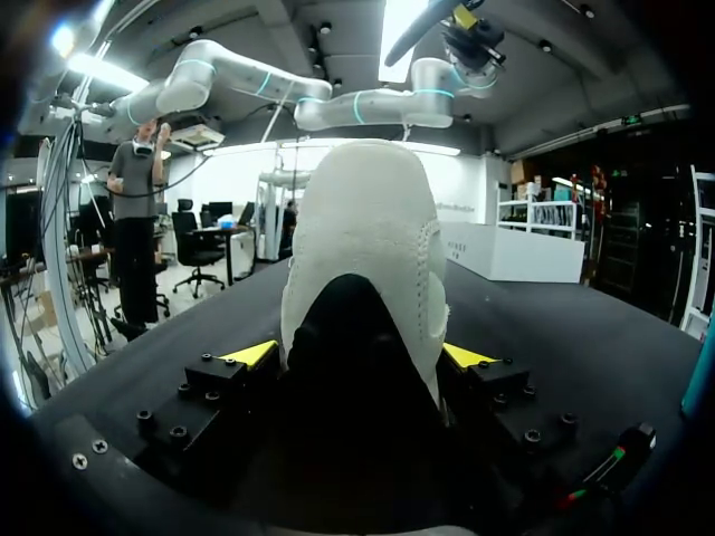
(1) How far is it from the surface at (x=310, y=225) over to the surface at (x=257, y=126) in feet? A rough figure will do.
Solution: 19 feet
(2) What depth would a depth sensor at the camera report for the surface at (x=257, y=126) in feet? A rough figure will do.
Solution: 14 feet
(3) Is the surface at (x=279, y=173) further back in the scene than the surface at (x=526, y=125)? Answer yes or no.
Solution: no
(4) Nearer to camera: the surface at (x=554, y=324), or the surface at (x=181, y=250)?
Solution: the surface at (x=554, y=324)
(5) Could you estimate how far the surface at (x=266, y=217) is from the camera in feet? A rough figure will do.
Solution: 7 feet
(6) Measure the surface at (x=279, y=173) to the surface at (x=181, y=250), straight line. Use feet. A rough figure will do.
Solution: 5 feet
